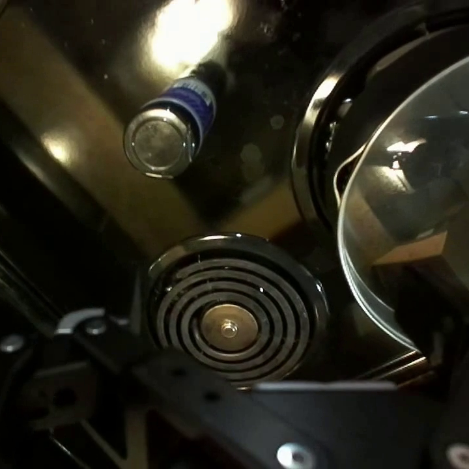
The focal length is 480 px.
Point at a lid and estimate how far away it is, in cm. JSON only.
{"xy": [160, 142], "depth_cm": 27.7}
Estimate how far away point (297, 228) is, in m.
0.407
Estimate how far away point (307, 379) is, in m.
0.477
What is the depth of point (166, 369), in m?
0.090
